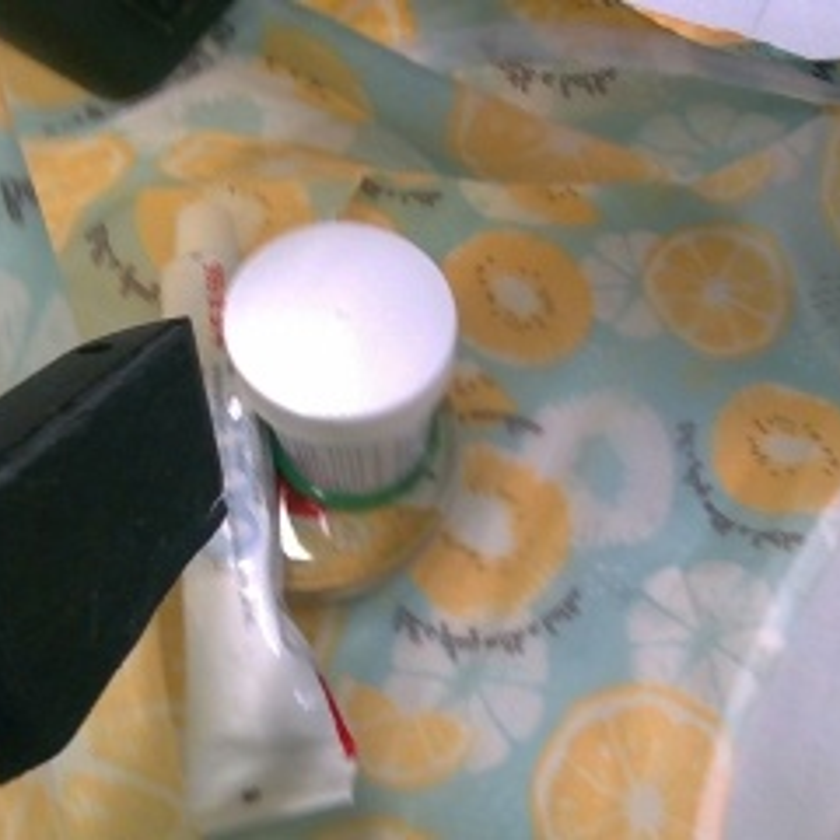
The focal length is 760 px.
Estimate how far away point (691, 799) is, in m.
0.181
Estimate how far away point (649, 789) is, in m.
0.180
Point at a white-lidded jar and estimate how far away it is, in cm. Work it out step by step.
Position in the image: (337, 313)
Endpoints: (245, 399), (452, 323)
Size in the image = √((452 − 245)² + (399 − 323)²) = 221 px
True size ≈ 3.8 cm
Depth = focal length × true size / size in the image = 760 × 3.8 / 221 = 13.1 cm
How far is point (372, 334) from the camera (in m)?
0.134
